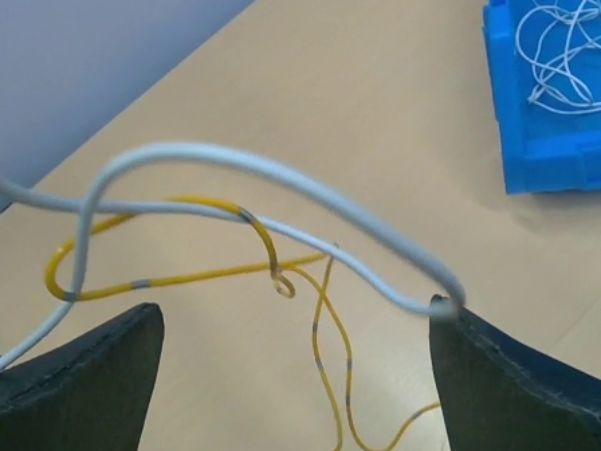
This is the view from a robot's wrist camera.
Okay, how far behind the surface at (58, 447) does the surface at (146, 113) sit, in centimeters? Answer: 49.7 centimetres
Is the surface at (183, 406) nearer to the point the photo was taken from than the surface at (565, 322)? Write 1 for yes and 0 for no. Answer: 0
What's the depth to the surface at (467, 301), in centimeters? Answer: 31.4 centimetres
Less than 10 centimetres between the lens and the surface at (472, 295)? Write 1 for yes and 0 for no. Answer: 0
